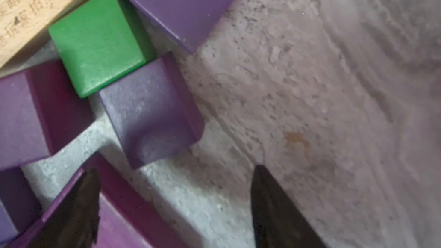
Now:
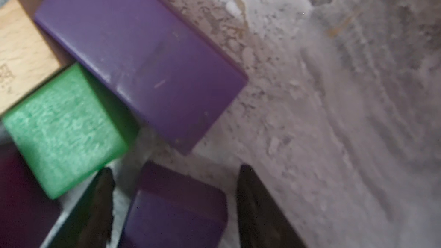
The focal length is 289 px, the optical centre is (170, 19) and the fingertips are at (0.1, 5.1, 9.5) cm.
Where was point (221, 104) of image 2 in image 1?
[221, 6]
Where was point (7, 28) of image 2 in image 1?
out of view
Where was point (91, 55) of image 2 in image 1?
out of view
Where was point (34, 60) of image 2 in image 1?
out of view
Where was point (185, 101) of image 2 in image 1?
[190, 4]
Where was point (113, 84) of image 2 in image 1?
out of view
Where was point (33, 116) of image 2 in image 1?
[70, 27]
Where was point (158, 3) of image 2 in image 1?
out of view
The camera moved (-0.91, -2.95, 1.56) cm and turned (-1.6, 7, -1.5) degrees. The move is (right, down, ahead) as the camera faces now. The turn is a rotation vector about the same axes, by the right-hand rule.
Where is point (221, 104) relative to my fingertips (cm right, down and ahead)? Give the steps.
In image 1: (221, 6)
Lens distortion: small
With the camera's turn undone = (221, 6) rotated by (1.6, -7, 1.5) degrees = (186, -1)
Disparity in y = -1 - 104 = -105 px
Pixels from centre = -1 - 19 = -20 px
Depth = (focal length × move down - pixels from centre × move ahead) / disparity = (289 × (-2.95) - (-20) × 1.56) / (-105) = (-852.55 - (-31.2)) / (-105) = -821.35 / (-105) = 7.8 cm
Right of the camera = (x - centre x) × depth / focal length = (221 - 170) × 7.8 / 289 = 1.4 cm
Down from the camera = (y - centre y) × depth / focal length = (104 - 19) × 7.8 / 289 = 2.3 cm
Offset = (right, down, depth) - fingertips = (1.4, 2.3, 7.8) - (0.1, 5.1, 9.5) = (1.3, -2.8, -1.7) cm
Is that point where the fingertips would close? no
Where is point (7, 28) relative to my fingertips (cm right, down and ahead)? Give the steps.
In image 1: out of view, so can't triangulate
Depth ≈ 8.7 cm
Right of the camera = (x - centre x) × depth / focal length = (7 - 170) × 8.7 / 289 = -4.9 cm
Down from the camera = (y - centre y) × depth / focal length = (28 - 19) × 8.7 / 289 = 0.3 cm
Offset = (right, down, depth) - fingertips = (-4.9, 0.3, 8.7) - (0.1, 5.1, 9.5) = (-5.0, -4.8, -0.8) cm
Is that point where the fingertips would close? no
